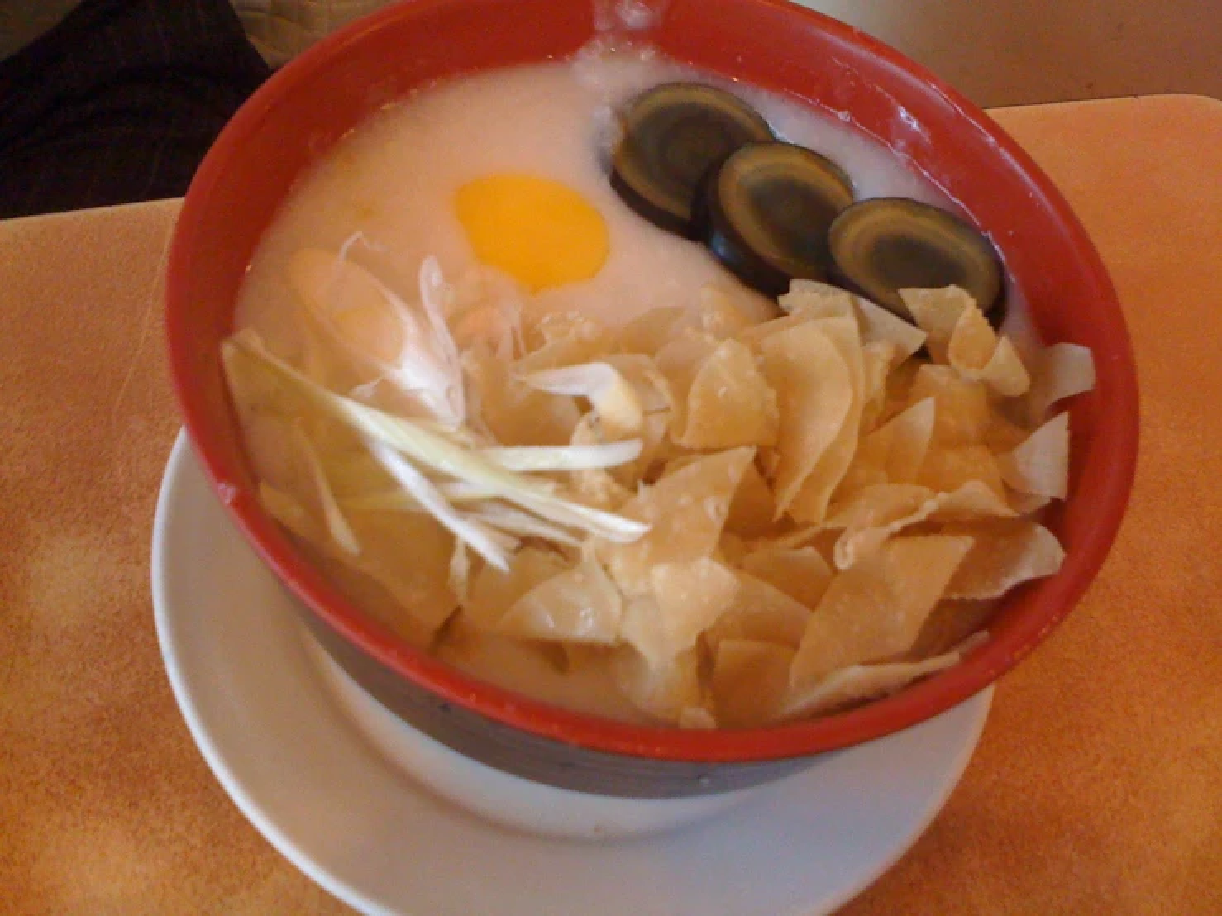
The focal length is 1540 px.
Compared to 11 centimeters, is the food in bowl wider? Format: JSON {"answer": true}
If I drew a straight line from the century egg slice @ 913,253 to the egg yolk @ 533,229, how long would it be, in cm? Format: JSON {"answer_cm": 9.1}
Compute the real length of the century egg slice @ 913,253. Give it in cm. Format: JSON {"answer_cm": 4.2}
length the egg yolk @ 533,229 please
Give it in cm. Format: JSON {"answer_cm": 3.9}
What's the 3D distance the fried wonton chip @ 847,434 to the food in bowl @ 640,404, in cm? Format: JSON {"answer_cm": 4.2}
